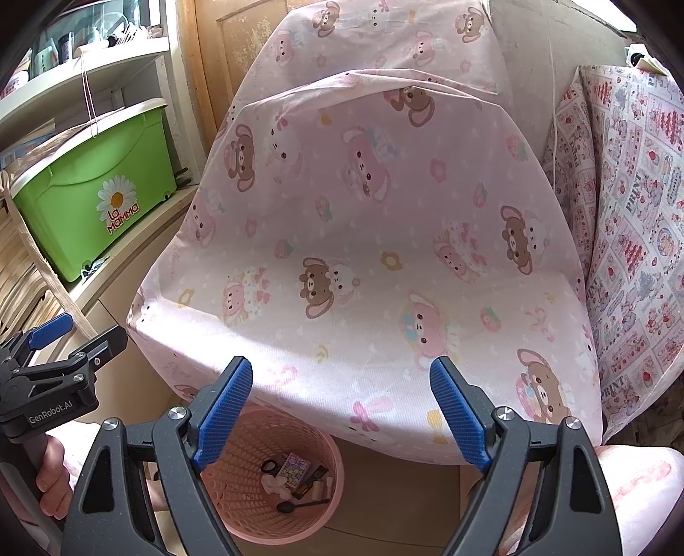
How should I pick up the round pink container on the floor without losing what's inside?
Grip the rim and keep it level.
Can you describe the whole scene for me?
A pale pink cloth printed with cartoon animals is draped over something in the middle of a room, with another patterned cloth hanging on the right. On the left, a green tub with a daisy on it sits below a cluttered white shelf, and a pink basket holding small items is on the floor. Black gripper arms with blue pads reach in from the bottom, and a hand is visible at the left edge.
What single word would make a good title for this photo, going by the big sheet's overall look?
Pastel
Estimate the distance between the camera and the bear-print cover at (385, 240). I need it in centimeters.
32.2
